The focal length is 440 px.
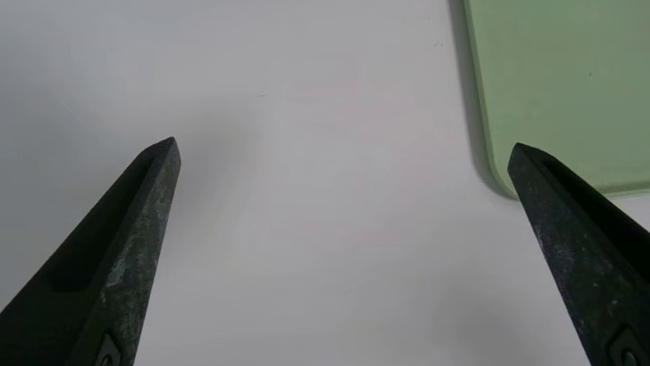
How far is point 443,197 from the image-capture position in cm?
29.5

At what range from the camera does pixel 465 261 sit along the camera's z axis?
11.54 inches

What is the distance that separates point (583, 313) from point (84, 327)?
0.314 feet

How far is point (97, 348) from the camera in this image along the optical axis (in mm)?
72

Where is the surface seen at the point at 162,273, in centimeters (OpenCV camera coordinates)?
(-10.1, 5.6, 27.3)

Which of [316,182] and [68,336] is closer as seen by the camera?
[68,336]

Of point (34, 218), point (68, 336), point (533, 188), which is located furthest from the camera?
point (34, 218)

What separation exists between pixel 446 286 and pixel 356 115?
12.6 centimetres

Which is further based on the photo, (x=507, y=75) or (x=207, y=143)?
(x=507, y=75)

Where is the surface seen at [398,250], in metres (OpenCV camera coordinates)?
(0.047, 0.043, 0.289)

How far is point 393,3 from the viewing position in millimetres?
304

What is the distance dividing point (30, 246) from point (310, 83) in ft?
0.667

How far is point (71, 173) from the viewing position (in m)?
0.273

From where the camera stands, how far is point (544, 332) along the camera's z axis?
0.294 m

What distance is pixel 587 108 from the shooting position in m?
0.308

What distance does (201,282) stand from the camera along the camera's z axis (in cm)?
27.5

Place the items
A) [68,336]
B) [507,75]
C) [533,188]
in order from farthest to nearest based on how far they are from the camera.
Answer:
[507,75], [533,188], [68,336]

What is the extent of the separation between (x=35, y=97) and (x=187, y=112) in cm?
9.7

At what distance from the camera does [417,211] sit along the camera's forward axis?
0.293 m

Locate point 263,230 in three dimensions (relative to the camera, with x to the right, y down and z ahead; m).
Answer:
(-0.039, 0.030, 0.282)

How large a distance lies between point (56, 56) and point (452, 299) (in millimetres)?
301

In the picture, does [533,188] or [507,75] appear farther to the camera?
[507,75]

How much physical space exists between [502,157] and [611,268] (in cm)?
22.6
